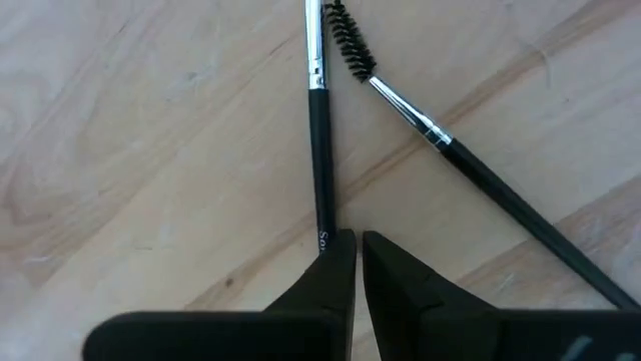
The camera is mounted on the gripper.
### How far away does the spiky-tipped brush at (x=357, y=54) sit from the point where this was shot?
~0.10 m

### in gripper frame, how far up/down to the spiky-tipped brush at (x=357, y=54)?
0.06 m up

